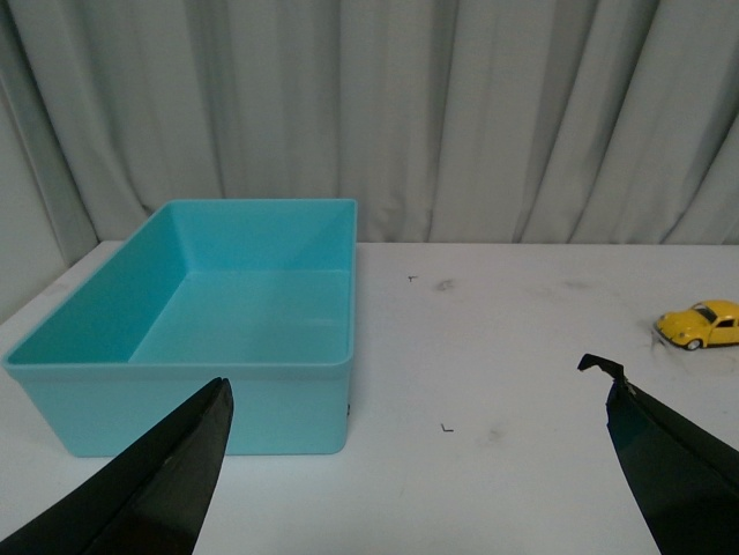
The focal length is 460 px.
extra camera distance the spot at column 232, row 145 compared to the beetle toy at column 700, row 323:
12 centimetres
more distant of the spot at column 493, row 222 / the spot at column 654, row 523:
the spot at column 493, row 222
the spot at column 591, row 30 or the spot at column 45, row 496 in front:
the spot at column 45, row 496
